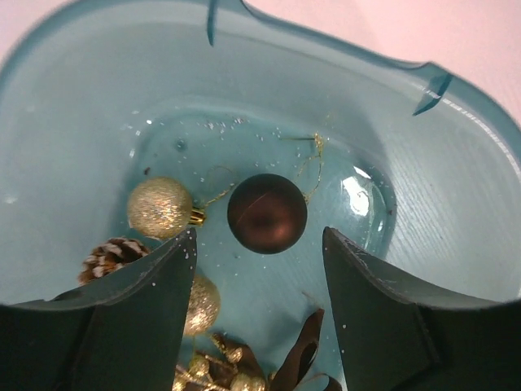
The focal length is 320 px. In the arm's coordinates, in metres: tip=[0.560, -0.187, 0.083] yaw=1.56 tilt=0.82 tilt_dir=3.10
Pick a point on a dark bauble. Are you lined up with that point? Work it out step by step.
Dark bauble: pixel (266, 207)
Spot straight below the gripper: (258, 228)
Offset right in the image ≈ 0.005 m
Offset up in the image ≈ 0.011 m
Image right, in the arm's axes = (cos(yaw), sin(yaw)) = (cos(1.56), sin(1.56)) = (0.011, 1.000)
Image up, in the arm's axes = (-sin(yaw), cos(yaw)) = (-1.000, 0.011)
Move = offset right × image right + offset up × image up = 0.005 × (0.011, 1.000) + 0.011 × (-1.000, 0.011) = (-0.011, 0.005) m
New position = tip + move = (0.560, -0.187) + (-0.011, 0.005) = (0.549, -0.182) m
Distance to move = √((-0.011)² + 0.005²) = 0.012 m
Lined up (within 0.02 m)? 0.012 < 0.02, so yes
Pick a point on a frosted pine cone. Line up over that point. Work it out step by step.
Frosted pine cone: pixel (116, 252)
Spot straight below the gripper: (258, 228)
Offset right in the image ≈ -0.081 m
Offset up in the image ≈ -0.016 m
Image right, in the arm's axes = (cos(yaw), sin(yaw)) = (cos(1.56), sin(1.56)) = (0.011, 1.000)
Image up, in the arm's axes = (-sin(yaw), cos(yaw)) = (-1.000, 0.011)
Move = offset right × image right + offset up × image up = -0.081 × (0.011, 1.000) + (-0.016) × (-1.000, 0.011) = (0.015, -0.081) m
New position = tip + move = (0.560, -0.187) + (0.015, -0.081) = (0.575, -0.268) m
Distance to move = √(0.015² + (-0.081)²) = 0.082 m
Already lined up (within 0.02 m)? 0.082 ≥ 0.02, so no
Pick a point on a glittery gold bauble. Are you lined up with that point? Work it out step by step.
Glittery gold bauble: pixel (205, 297)
Spot straight below the gripper: (258, 228)
Offset right in the image ≈ -0.032 m
Offset up in the image ≈ -0.044 m
Image right, in the arm's axes = (cos(yaw), sin(yaw)) = (cos(1.56), sin(1.56)) = (0.011, 1.000)
Image up, in the arm's axes = (-sin(yaw), cos(yaw)) = (-1.000, 0.011)
Move = offset right × image right + offset up × image up = -0.032 × (0.011, 1.000) + (-0.044) × (-1.000, 0.011) = (0.044, -0.032) m
New position = tip + move = (0.560, -0.187) + (0.044, -0.032) = (0.604, -0.219) m
Distance to move = √(0.044² + (-0.032)²) = 0.054 m
Lined up (within 0.02 m)? 0.054 ≥ 0.02, so no
